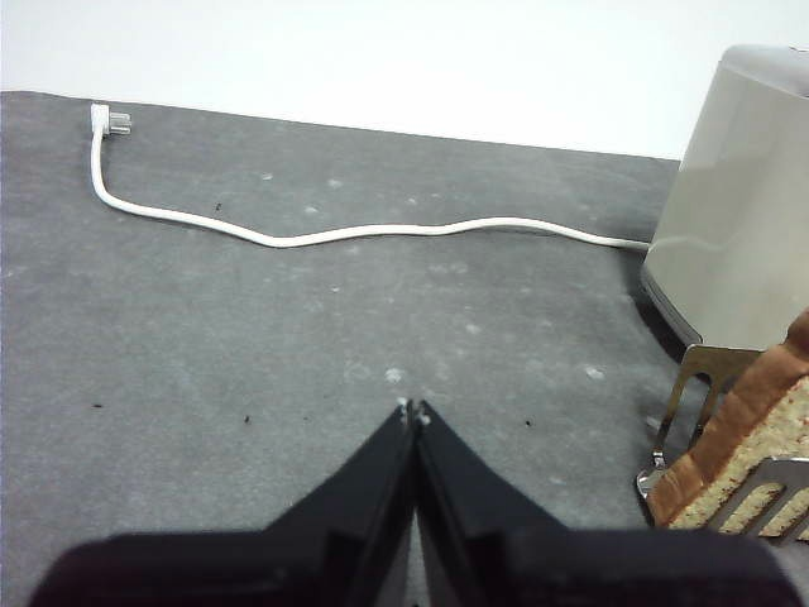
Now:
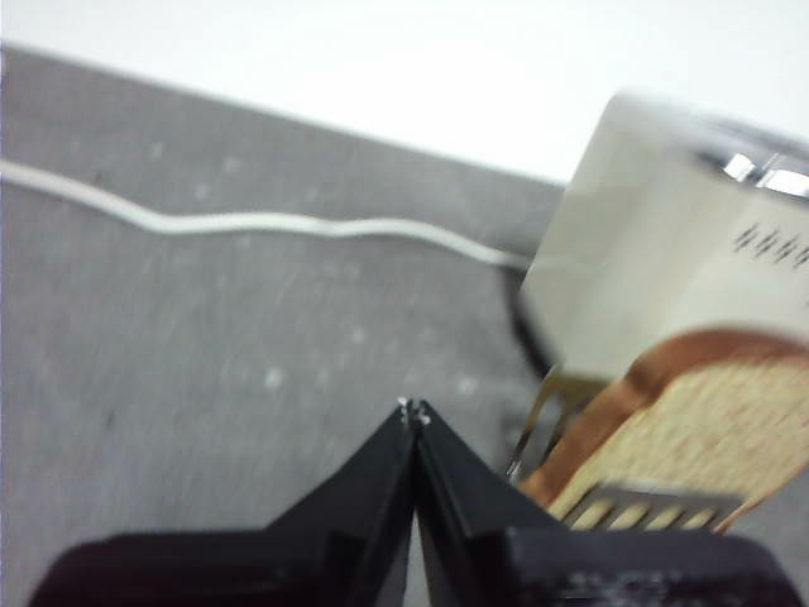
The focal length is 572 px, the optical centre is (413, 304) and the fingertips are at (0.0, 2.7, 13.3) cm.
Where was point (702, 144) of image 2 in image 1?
out of view
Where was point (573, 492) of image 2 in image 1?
[732, 474]
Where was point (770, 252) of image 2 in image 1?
out of view
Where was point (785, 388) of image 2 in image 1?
out of view
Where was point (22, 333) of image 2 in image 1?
[164, 347]
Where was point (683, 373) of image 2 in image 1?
out of view
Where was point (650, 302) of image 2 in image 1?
[795, 264]
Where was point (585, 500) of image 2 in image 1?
[748, 483]
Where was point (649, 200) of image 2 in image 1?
[782, 157]
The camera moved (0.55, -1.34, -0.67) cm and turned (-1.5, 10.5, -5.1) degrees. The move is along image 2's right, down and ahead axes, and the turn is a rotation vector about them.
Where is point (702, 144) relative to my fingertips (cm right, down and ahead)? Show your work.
In image 1: out of view, so can't triangulate
Estimated depth ≈ 30.1 cm
Right of the camera ≈ 15.0 cm
Down from the camera ≈ -8.3 cm
Offset = (right, down, depth) - fingertips = (15.0, -8.3, 30.1) - (0.0, 2.7, 13.3) = (15.0, -11.0, 16.8) cm
Between the fingers? no
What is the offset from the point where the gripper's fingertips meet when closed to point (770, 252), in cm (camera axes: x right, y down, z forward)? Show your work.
In image 1: out of view, so can't triangulate
Estimated depth ≈ 30.8 cm
Right of the camera ≈ 19.0 cm
Down from the camera ≈ -2.8 cm
Offset = (right, down, depth) - fingertips = (19.0, -2.8, 30.8) - (0.0, 2.7, 13.3) = (19.0, -5.5, 17.5) cm
Between the fingers? no
